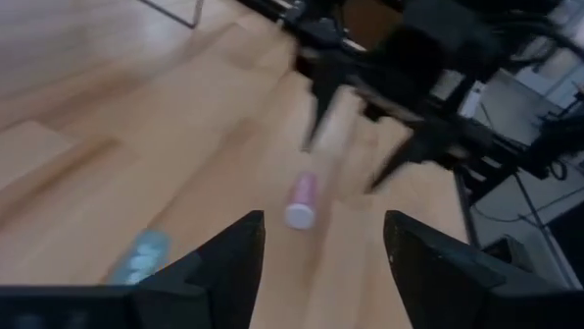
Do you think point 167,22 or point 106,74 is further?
point 167,22

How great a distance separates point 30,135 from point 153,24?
28.0cm

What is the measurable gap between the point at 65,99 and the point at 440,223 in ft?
1.532

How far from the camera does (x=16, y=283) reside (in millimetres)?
188

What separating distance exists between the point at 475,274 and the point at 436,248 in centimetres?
1.3

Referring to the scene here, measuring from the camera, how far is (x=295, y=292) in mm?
265

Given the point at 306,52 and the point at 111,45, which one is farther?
the point at 111,45

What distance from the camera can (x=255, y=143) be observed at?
1.244 feet

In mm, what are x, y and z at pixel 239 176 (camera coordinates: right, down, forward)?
(-54, 12, 331)

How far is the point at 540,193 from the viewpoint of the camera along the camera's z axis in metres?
2.939

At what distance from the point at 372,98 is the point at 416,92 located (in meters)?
0.036

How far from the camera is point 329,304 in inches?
10.70

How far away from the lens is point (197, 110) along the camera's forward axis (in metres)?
0.376

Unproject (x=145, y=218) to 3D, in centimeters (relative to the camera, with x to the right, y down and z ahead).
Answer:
(-11.7, 4.3, 25.3)

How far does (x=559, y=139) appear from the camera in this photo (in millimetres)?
662

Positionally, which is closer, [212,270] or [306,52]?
[212,270]

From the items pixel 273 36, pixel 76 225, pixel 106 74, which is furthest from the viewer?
pixel 273 36

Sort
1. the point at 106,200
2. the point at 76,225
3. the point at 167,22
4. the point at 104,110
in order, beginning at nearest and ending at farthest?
the point at 76,225, the point at 106,200, the point at 104,110, the point at 167,22

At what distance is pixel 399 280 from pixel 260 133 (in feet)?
1.062

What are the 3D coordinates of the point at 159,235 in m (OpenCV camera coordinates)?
(-0.100, 0.053, 0.239)

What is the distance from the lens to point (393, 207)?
0.415 m

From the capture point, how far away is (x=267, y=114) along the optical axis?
0.435 meters

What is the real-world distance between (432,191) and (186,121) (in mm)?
376
